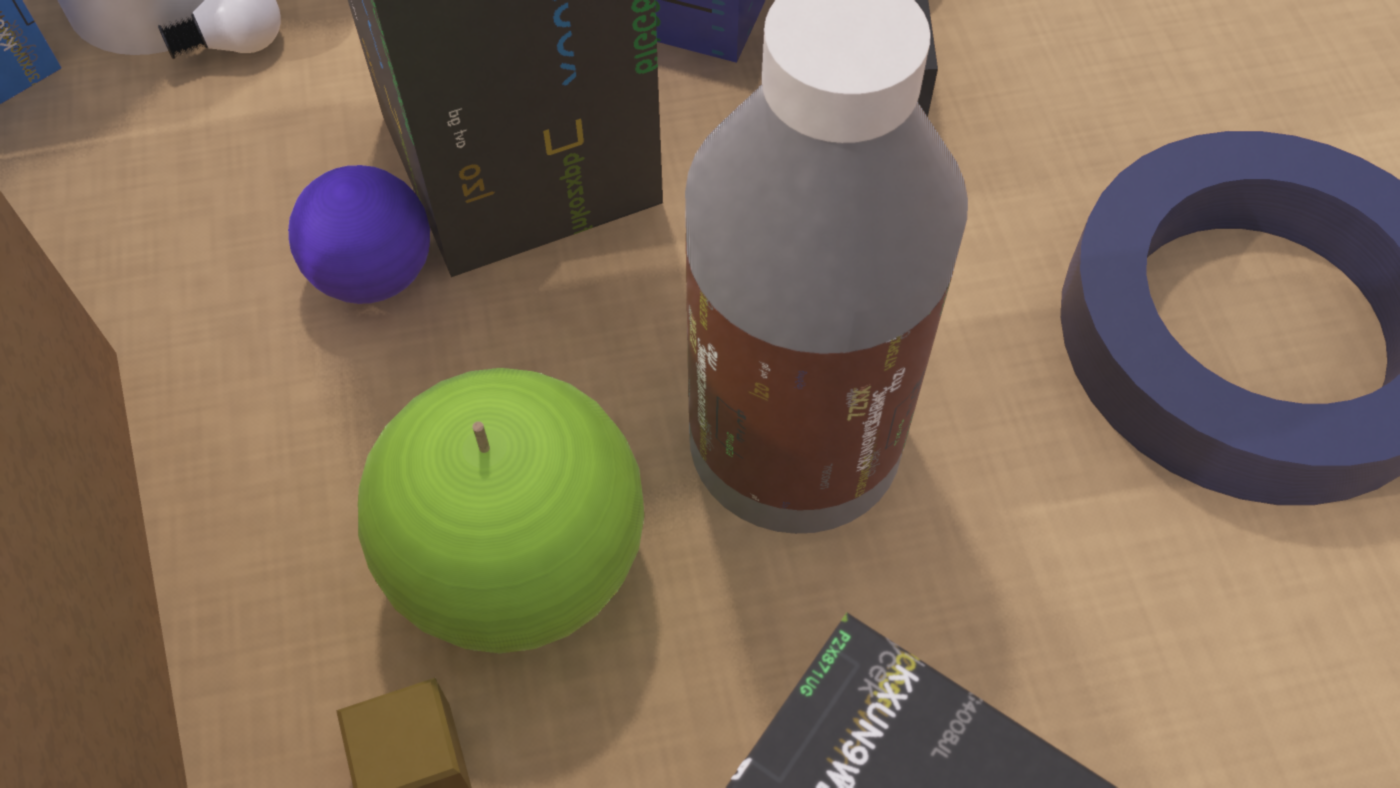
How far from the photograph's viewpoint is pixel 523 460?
302 mm

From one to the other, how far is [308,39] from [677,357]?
179 millimetres

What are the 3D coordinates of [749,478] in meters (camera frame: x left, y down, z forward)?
(-0.013, 0.022, 0.341)

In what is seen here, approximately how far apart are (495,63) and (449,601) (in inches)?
5.36

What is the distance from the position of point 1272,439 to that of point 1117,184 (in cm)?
8.9

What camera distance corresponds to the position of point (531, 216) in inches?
15.59

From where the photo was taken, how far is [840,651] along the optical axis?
7.00 inches

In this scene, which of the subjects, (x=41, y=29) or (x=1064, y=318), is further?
(x=41, y=29)

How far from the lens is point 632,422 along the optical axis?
0.380 metres

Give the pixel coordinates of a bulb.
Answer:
(225, 27)

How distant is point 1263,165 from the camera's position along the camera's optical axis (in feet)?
1.297

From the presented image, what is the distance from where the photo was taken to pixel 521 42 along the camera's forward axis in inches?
13.31

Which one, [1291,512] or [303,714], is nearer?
[303,714]

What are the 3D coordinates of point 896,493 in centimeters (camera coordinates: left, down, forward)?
(-5.4, 2.7, 36.8)

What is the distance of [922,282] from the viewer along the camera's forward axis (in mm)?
272

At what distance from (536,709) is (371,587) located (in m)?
0.056

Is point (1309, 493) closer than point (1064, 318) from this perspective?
Yes

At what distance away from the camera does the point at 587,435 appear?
0.313 m
